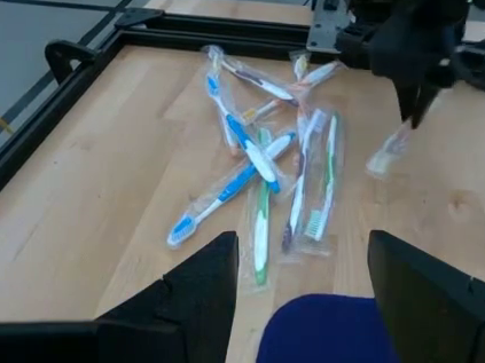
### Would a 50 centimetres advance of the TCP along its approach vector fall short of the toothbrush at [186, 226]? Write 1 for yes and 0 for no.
0

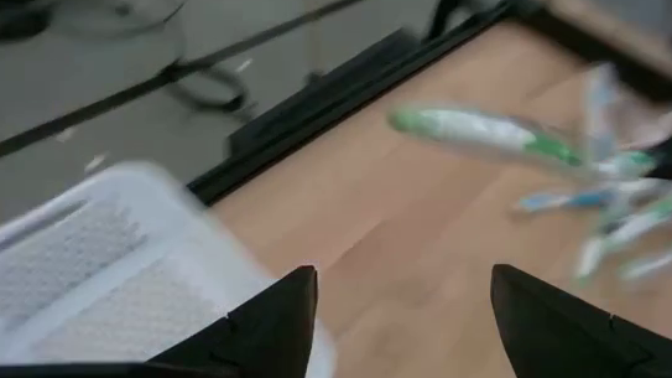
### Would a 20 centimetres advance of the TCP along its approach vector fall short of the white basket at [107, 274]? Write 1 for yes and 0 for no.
0

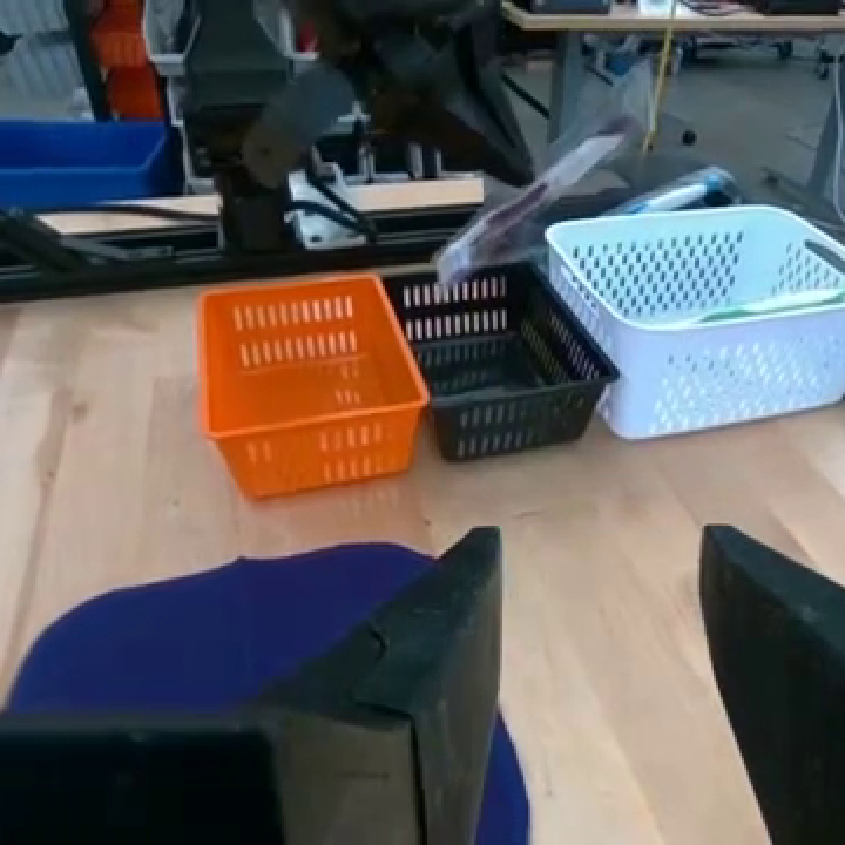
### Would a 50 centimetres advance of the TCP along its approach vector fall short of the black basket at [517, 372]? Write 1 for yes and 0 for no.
0

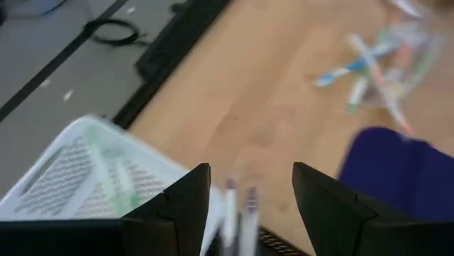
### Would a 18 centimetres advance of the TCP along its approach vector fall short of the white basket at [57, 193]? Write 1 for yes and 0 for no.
0

